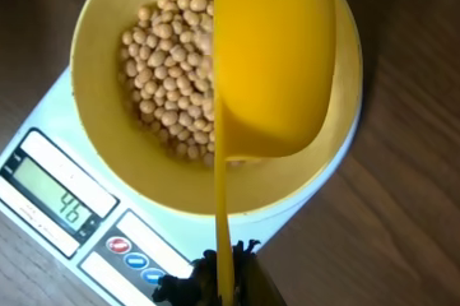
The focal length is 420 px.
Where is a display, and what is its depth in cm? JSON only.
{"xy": [50, 193], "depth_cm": 24.9}
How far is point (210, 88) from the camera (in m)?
0.20
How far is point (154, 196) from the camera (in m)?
0.18
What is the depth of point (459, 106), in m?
0.24
